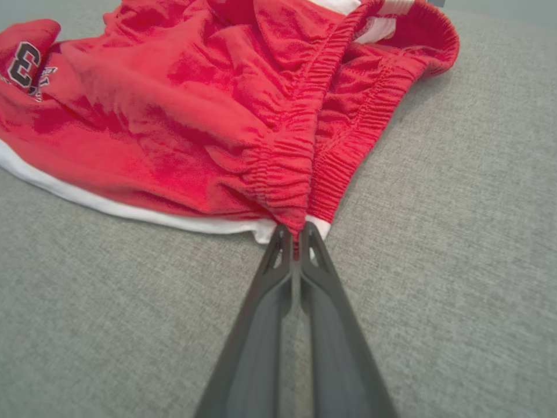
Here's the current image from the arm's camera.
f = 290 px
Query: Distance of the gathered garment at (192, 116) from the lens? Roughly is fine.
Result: 13 centimeters.
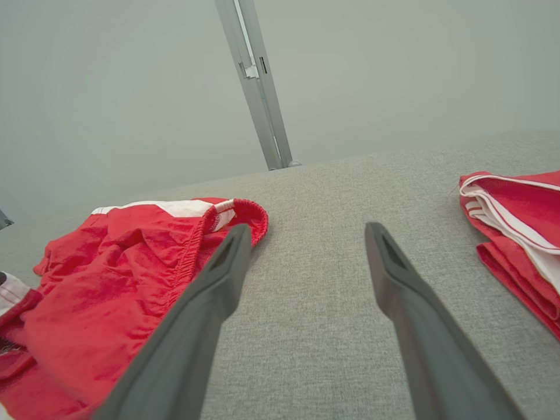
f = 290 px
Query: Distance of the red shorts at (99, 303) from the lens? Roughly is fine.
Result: 26 centimeters.
